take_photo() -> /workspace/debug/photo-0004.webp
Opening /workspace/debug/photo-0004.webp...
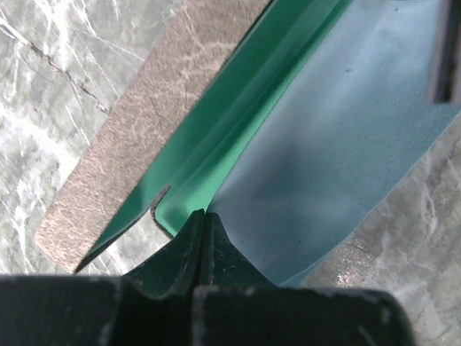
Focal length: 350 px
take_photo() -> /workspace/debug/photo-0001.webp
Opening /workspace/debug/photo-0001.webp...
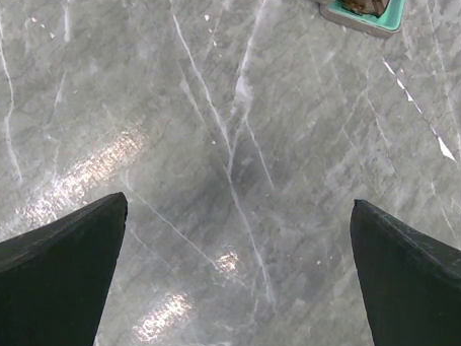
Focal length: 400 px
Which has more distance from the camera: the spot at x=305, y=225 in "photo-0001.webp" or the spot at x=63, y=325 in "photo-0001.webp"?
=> The spot at x=305, y=225 in "photo-0001.webp" is farther.
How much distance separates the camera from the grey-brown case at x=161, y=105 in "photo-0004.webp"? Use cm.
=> It's 8.6 cm away.
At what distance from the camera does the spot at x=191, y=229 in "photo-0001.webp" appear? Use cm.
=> It's 30.0 cm away.
